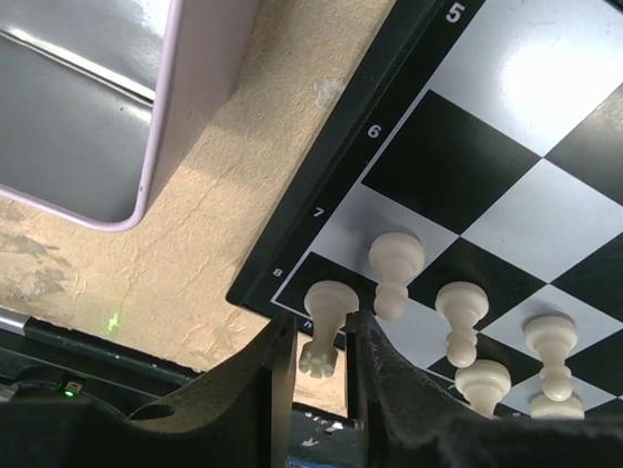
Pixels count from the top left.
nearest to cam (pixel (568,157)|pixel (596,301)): Pixel (568,157)
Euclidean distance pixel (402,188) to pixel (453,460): 3.8 inches
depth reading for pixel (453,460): 1.3 inches
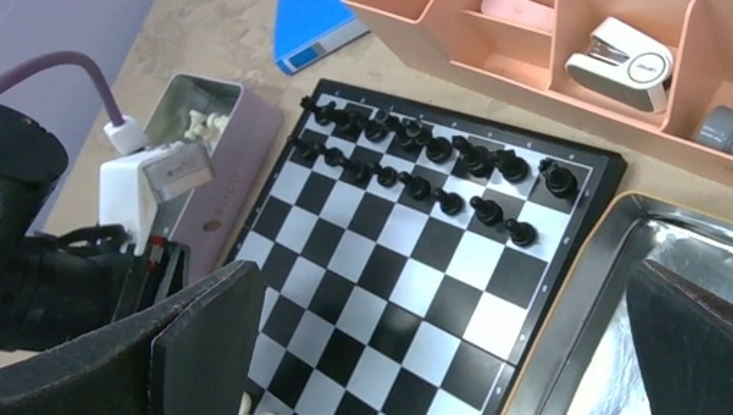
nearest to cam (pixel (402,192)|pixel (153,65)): Pixel (402,192)
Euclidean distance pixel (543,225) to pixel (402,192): 4.4 inches
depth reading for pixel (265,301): 19.2 inches
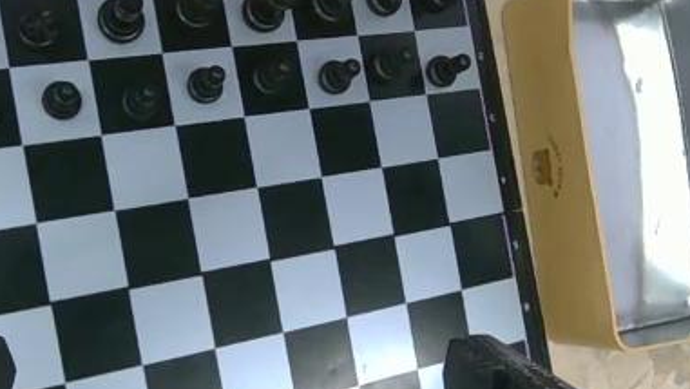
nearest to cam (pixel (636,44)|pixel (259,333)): Pixel (259,333)
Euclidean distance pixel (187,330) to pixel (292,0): 5.9 inches
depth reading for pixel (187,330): 12.6 inches
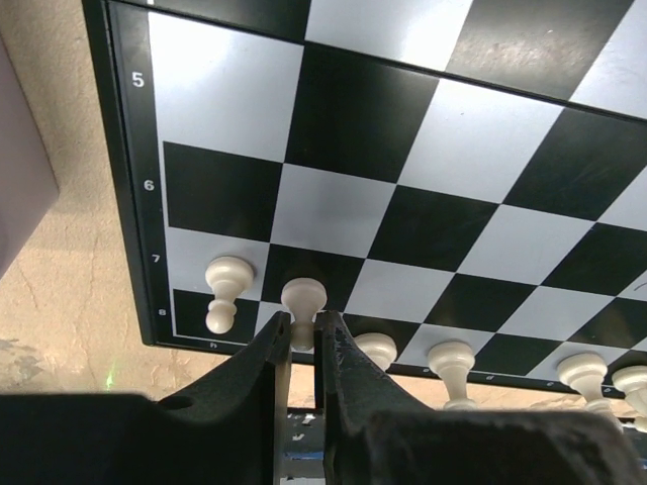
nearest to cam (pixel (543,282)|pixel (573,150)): Pixel (573,150)
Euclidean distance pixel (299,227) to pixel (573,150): 3.1 inches
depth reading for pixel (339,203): 5.0 inches
